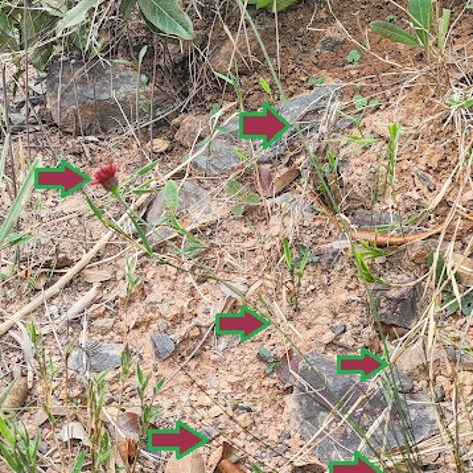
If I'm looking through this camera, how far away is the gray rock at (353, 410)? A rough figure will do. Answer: 39 inches
